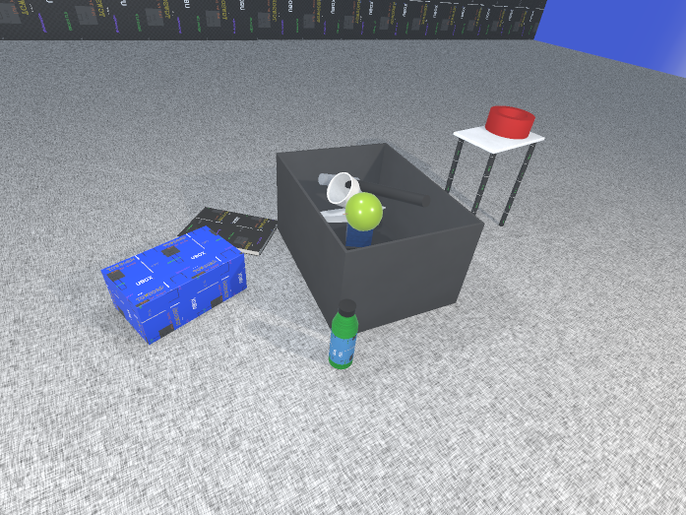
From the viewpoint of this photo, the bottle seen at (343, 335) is 66 cm away.
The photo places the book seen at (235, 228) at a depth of 101 cm.
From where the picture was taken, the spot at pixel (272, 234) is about 102 cm away.
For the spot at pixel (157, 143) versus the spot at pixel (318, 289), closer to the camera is the spot at pixel (318, 289).
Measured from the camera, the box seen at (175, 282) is 72 cm away.
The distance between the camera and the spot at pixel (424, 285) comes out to 78 cm.
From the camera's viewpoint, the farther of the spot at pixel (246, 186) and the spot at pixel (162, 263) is the spot at pixel (246, 186).
